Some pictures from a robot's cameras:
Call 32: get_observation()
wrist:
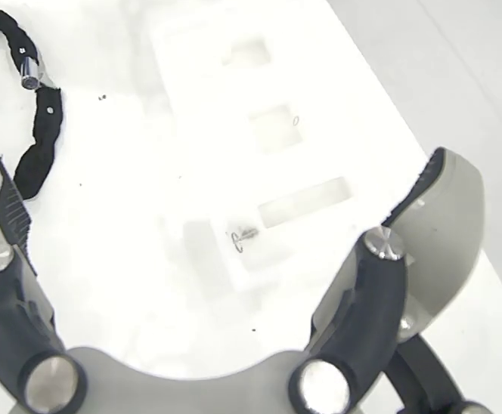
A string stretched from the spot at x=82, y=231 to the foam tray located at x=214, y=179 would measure 15.9 centimetres.
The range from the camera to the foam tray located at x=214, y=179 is 37.7 centimetres.
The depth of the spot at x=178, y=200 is 40.5 centimetres.
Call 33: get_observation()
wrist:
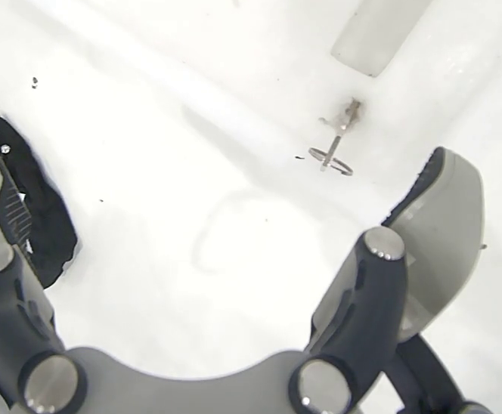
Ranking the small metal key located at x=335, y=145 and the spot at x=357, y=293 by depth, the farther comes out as the small metal key located at x=335, y=145.
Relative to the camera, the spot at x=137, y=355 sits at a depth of 33.0 centimetres.
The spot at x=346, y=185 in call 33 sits 21.0 centimetres from the camera.
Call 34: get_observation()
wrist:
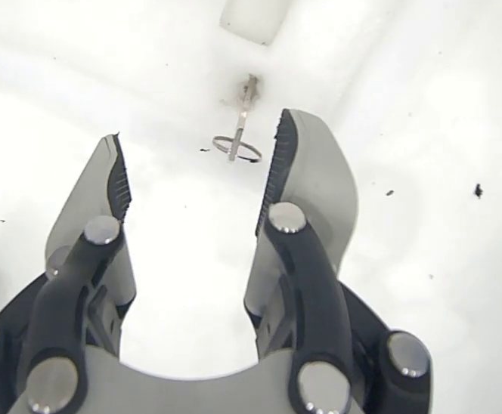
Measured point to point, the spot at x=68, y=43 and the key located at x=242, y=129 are 8.9 centimetres apart.
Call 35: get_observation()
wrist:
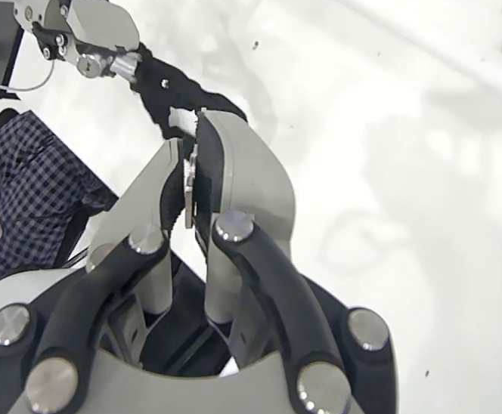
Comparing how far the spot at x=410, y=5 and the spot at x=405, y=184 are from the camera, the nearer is the spot at x=410, y=5.
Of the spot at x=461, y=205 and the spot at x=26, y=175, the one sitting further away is the spot at x=26, y=175.
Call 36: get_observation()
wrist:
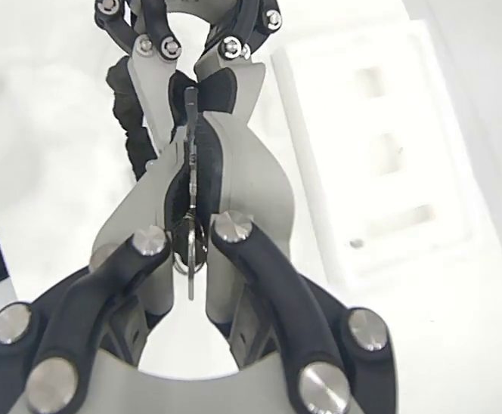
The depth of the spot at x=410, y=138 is 48.1 centimetres.
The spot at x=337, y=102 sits 45.0 centimetres from the camera.
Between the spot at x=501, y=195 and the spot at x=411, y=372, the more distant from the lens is the spot at x=501, y=195.
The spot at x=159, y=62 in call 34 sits 14.4 centimetres from the camera.
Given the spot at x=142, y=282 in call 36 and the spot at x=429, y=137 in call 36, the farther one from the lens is the spot at x=429, y=137 in call 36.
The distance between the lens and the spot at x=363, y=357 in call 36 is 7.3 centimetres.
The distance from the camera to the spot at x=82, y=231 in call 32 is 39.1 centimetres.
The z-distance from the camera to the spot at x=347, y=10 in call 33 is 14.8 centimetres.
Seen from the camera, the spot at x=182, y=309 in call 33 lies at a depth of 29.1 centimetres.
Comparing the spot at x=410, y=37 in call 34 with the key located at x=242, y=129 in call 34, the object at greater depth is the key located at x=242, y=129 in call 34.
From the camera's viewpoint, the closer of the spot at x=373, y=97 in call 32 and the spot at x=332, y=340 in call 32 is the spot at x=332, y=340 in call 32.
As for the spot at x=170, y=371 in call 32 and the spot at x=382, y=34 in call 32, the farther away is the spot at x=382, y=34 in call 32.
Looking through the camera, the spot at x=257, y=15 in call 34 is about 13.2 centimetres away.
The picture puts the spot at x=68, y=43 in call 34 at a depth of 14.2 centimetres.
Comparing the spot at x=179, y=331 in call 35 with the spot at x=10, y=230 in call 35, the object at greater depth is the spot at x=179, y=331 in call 35.
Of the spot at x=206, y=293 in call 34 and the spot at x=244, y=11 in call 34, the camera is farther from the spot at x=206, y=293 in call 34.
